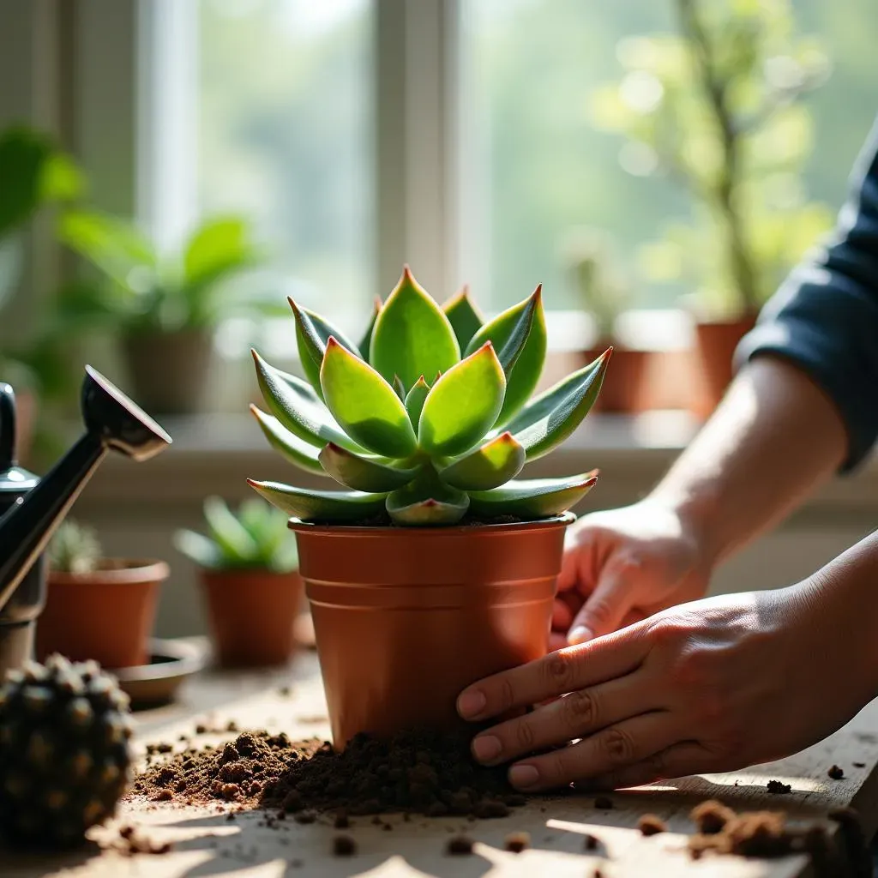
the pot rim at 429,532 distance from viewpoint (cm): 87
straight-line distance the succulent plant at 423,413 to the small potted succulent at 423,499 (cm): 5
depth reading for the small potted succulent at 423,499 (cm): 89
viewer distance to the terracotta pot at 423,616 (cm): 88
